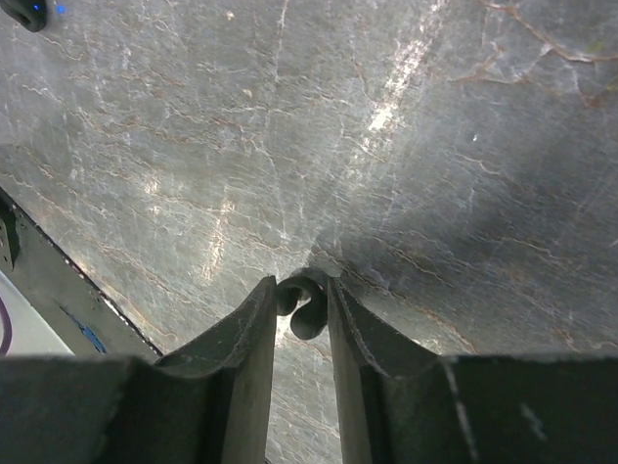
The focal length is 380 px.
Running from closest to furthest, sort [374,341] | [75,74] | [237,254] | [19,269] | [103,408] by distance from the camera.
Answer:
[103,408], [374,341], [237,254], [75,74], [19,269]

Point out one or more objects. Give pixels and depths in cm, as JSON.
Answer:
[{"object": "tiny black comma-shaped earbud", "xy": [302, 315], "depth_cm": 15.2}]

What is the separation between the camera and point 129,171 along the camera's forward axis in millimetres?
204

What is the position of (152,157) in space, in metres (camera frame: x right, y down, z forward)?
(-0.078, -0.037, 0.189)

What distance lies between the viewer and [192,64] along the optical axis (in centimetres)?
15.2

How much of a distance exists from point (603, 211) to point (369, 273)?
72mm

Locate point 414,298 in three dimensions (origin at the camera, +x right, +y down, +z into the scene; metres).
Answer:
(0.037, 0.023, 0.134)

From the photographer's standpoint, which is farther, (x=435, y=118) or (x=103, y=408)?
(x=435, y=118)

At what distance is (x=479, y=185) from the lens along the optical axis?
0.357ft

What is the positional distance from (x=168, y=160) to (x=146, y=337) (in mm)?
145

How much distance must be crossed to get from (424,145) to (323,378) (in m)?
0.12

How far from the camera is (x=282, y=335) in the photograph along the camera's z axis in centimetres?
18.2

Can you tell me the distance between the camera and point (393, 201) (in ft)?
0.41

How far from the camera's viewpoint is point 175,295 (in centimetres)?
22.4

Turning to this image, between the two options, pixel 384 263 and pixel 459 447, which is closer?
pixel 459 447

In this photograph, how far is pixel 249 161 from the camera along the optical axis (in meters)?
0.15

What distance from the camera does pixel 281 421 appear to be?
8.24 inches

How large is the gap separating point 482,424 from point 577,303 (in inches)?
3.80
